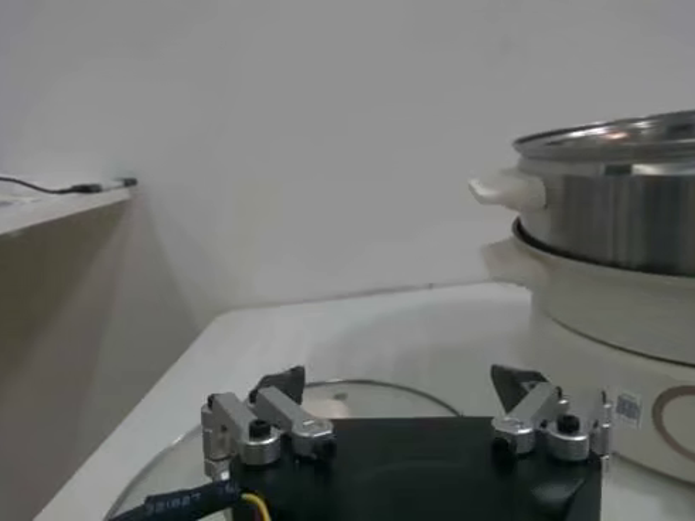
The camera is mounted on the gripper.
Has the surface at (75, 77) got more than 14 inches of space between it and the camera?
yes
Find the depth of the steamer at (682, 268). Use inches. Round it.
9
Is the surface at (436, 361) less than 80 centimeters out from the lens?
yes
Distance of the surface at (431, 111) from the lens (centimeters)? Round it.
63
